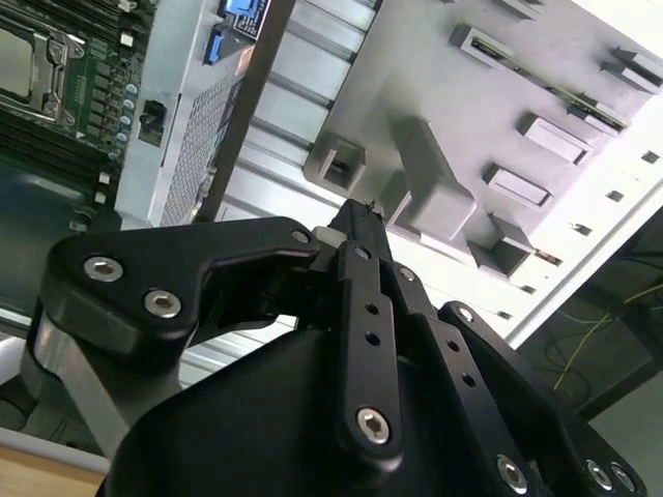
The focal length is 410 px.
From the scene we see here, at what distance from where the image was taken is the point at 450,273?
420 mm

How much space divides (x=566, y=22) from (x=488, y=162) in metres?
0.111

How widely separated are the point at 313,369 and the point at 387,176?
0.970 feet

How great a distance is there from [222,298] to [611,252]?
1.389 ft

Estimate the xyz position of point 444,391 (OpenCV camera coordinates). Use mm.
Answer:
(22, 29, 80)

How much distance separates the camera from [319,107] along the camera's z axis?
33.5cm

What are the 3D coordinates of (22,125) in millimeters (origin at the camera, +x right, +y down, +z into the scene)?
(-251, -98, 331)

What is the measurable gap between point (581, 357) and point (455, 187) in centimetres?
170.1

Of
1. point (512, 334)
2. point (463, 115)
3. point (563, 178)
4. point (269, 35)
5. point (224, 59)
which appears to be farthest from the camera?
point (512, 334)

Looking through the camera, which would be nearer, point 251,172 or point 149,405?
point 149,405

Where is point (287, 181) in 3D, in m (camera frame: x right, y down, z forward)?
(-0.038, -0.058, 0.371)

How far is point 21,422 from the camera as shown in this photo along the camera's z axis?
1.665m

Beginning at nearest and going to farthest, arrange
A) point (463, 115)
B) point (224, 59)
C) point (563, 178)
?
point (224, 59) → point (463, 115) → point (563, 178)

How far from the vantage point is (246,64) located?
0.290m

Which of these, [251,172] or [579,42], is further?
[251,172]

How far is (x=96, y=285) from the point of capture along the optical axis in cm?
6.8

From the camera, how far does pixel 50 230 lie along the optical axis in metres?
0.320

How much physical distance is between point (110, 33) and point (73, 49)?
1.28 inches

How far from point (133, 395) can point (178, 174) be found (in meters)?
0.183

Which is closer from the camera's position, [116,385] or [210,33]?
[116,385]

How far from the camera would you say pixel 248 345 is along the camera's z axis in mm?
469

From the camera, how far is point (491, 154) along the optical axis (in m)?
0.343

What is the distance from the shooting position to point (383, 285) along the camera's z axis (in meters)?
0.123
